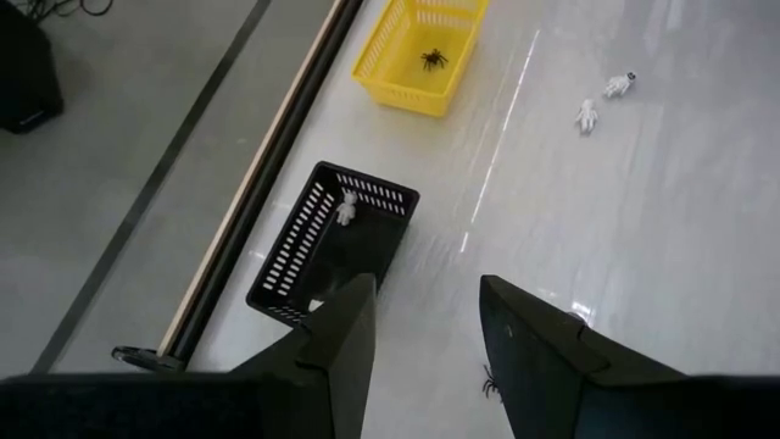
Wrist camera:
From the wrist camera's view, if the gripper slides right, is it moving away from or toward the black spider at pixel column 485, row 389?
A: toward B: away from
A: toward
Relative to the black spider, which way, right or left in the camera view, is the gripper's sideways misalignment?
A: left B: right
A: left
